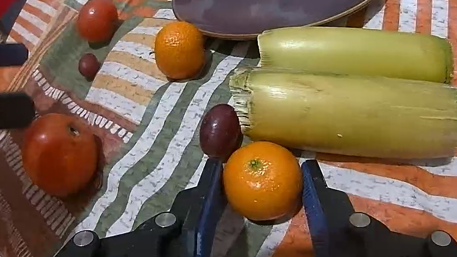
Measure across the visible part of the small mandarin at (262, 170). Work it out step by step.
True size ~ 3.4 cm
Edges: (262, 141), (262, 222)
Size in the image = 222 - 141 = 81 px
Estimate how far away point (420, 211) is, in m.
0.10
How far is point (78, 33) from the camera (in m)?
0.25
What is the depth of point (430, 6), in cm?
16.2
